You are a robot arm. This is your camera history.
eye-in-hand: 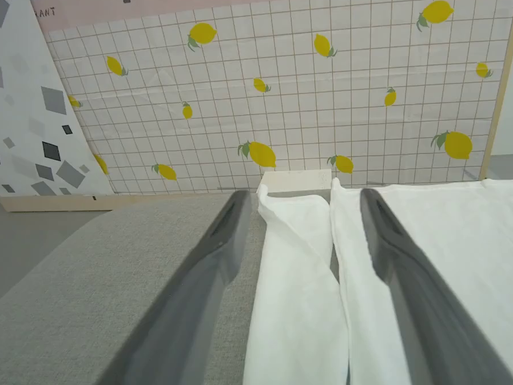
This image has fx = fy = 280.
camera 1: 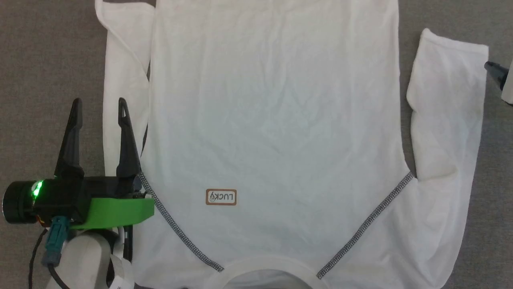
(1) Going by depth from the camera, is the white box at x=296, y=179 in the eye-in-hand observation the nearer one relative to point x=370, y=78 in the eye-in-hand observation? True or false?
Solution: False.
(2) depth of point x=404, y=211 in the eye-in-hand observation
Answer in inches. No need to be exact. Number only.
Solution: 11
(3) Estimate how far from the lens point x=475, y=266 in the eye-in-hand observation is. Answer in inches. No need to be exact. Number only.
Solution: 8
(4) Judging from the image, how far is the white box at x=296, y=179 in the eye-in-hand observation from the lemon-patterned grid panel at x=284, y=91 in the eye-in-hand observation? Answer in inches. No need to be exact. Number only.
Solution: 10
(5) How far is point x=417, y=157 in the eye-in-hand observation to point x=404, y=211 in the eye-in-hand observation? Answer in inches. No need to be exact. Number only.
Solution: 24
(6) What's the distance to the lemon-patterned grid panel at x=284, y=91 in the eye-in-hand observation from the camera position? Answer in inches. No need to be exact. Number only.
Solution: 30
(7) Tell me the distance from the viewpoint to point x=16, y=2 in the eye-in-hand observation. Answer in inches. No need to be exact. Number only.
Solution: 31
